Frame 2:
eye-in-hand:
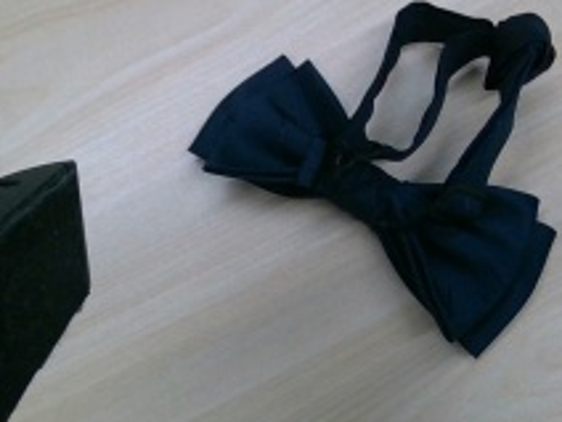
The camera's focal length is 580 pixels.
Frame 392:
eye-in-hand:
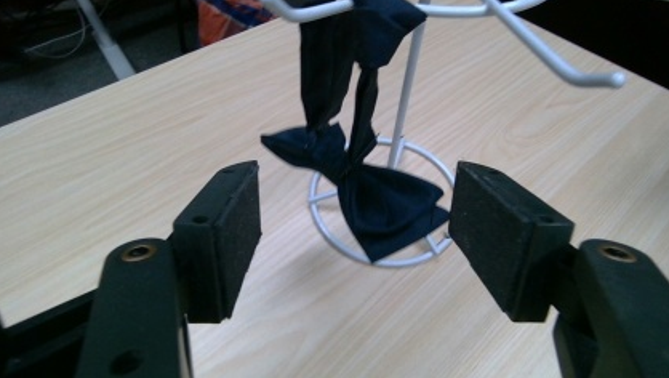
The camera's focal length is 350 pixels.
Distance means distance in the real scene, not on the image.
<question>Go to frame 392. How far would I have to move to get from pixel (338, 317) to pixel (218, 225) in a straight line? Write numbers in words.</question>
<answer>twenty centimetres</answer>
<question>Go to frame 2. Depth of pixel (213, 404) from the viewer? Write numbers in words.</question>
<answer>eighteen centimetres</answer>
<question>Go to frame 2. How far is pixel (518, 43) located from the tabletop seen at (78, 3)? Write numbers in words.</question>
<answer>sixteen centimetres</answer>
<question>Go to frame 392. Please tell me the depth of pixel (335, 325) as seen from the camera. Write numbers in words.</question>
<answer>twenty-five centimetres</answer>
